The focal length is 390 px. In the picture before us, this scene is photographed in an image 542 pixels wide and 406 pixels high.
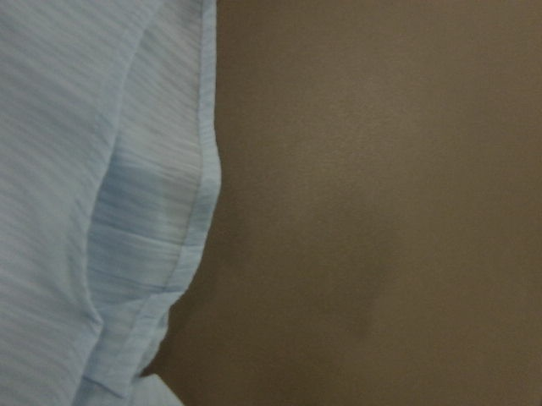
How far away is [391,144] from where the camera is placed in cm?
20.8

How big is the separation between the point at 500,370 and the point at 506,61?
7.20 inches

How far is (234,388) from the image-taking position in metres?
0.167

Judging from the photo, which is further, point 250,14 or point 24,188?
point 250,14

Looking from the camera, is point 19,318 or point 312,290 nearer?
point 19,318

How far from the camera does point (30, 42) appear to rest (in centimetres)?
16.2

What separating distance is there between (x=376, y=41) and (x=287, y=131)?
0.250ft

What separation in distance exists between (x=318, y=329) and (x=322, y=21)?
0.156 meters

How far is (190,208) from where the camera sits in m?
0.170

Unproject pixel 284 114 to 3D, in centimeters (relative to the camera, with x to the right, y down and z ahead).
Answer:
(0.6, -4.3, 19.2)

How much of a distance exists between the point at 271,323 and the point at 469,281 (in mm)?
114

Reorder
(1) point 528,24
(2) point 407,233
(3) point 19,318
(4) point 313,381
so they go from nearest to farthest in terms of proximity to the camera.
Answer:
1. (3) point 19,318
2. (4) point 313,381
3. (2) point 407,233
4. (1) point 528,24

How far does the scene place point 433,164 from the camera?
21.4 centimetres

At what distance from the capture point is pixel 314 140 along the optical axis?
0.639ft

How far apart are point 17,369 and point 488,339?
223 mm

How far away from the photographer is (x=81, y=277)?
157mm

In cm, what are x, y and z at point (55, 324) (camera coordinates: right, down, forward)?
(-8.4, 4.8, 15.2)

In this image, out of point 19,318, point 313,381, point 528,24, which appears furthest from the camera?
point 528,24

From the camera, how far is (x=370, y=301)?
0.193 m

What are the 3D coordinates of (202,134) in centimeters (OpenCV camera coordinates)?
(-3.1, -3.0, 17.8)

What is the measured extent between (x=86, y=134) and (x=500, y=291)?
22.6 centimetres

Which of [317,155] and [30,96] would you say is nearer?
[30,96]

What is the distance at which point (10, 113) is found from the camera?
0.157 meters
